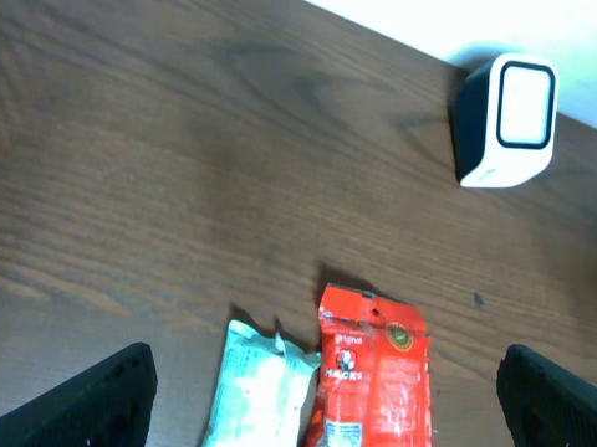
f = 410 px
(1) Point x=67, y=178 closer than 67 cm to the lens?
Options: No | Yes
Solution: Yes
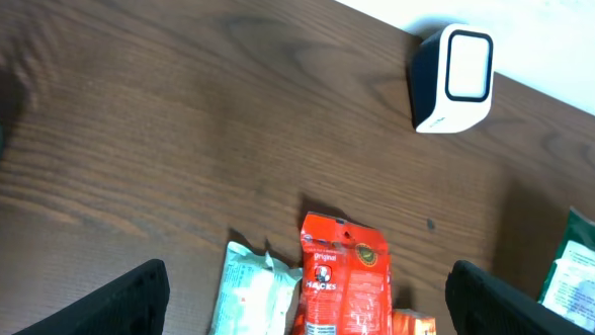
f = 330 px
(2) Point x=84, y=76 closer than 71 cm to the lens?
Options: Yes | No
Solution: Yes
